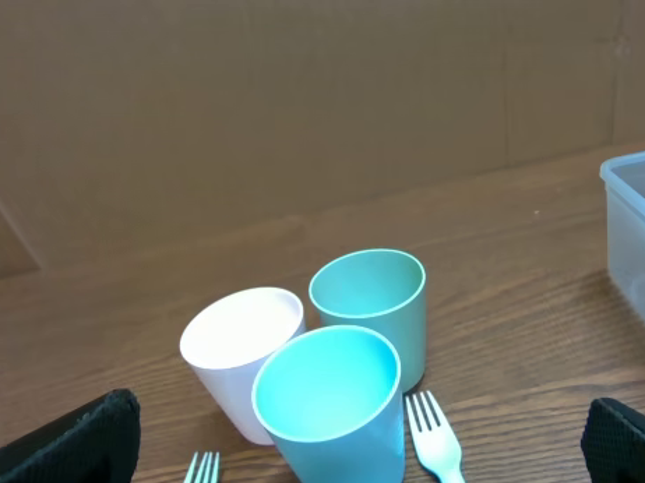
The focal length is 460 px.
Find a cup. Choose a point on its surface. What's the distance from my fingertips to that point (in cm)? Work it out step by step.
Where the fingertips would meet: at (361, 413), depth ≈ 9.5 cm
Cup: at (239, 330), depth ≈ 30.2 cm
Ahead = object depth - fingertip depth = 30.2 - 9.5 = 20.7 cm
Right of the fingertips ≈ -8.3 cm
Down from the fingertips ≈ 1.8 cm
Straight-line distance = √(ahead² + right² + down²) = √(20.7² + (-8.3)² + 1.8²) = 22.4 cm
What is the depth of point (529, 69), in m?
0.553
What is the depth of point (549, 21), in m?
0.529
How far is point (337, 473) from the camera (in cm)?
20.9
